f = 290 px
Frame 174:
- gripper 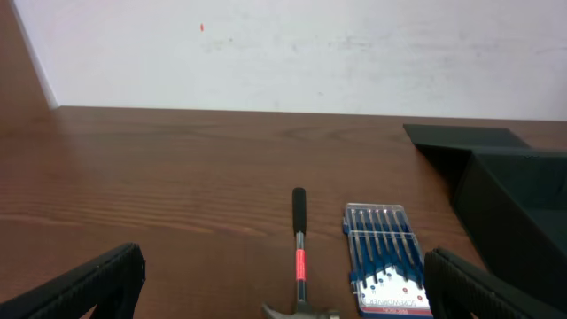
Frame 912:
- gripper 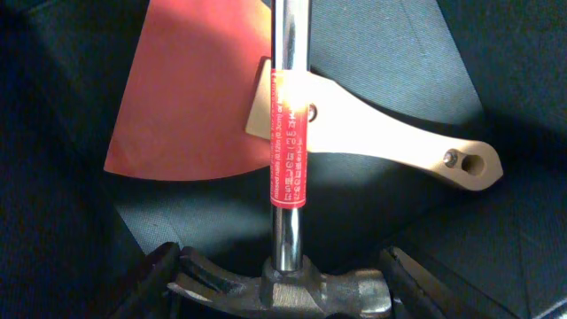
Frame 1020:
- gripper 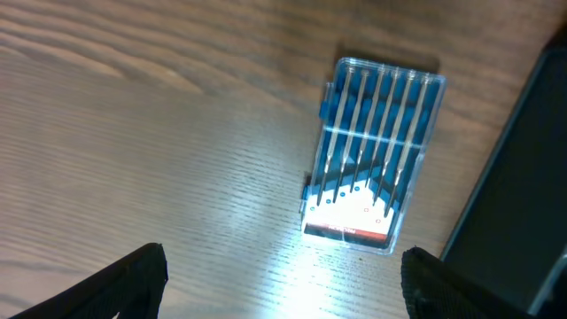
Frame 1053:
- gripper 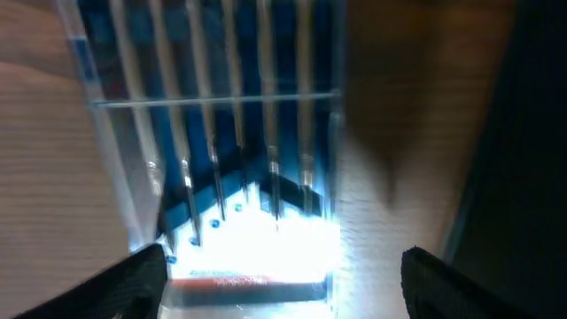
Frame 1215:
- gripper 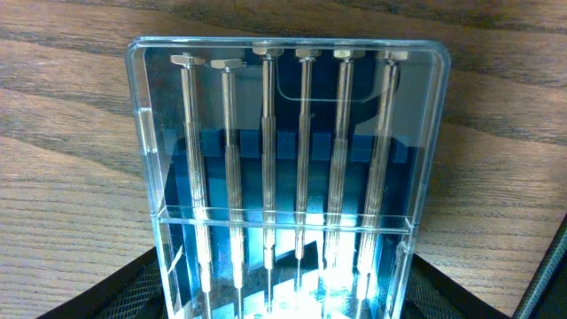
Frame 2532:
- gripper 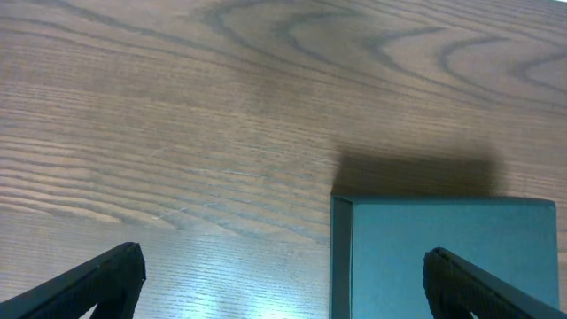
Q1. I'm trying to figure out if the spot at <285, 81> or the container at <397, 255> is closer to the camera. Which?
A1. the container at <397, 255>

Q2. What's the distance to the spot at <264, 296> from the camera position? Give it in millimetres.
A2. about 328 mm

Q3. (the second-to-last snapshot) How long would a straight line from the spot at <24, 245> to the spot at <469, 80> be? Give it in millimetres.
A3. about 157 mm

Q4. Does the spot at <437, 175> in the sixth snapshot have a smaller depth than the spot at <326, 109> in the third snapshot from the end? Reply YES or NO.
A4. NO

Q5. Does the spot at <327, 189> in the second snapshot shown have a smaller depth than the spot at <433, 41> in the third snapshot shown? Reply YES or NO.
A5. YES

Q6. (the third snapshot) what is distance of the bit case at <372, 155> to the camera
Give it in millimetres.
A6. about 202 mm

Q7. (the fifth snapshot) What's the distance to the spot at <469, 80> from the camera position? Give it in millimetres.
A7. about 76 mm

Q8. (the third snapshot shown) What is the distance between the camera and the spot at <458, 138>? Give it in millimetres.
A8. about 202 mm

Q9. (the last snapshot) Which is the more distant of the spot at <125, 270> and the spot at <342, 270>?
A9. the spot at <342, 270>

